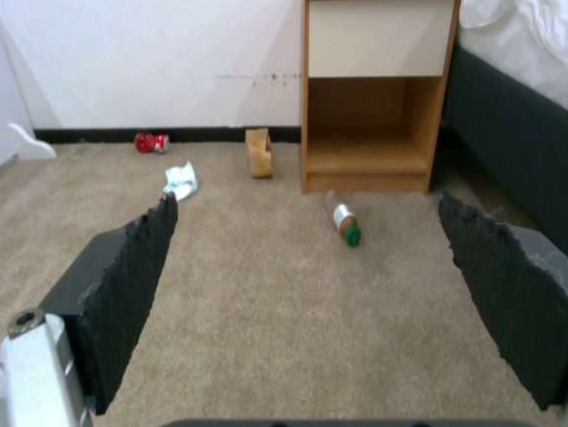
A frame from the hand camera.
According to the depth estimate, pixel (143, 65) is 117.3 cm from the camera.
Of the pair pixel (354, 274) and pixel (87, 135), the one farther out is pixel (87, 135).
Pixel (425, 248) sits 81.5 cm from the camera.
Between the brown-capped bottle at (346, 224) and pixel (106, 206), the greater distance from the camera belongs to pixel (106, 206).
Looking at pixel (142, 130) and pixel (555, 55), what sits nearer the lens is pixel (555, 55).
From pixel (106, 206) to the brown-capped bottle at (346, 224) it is 71.9 cm.
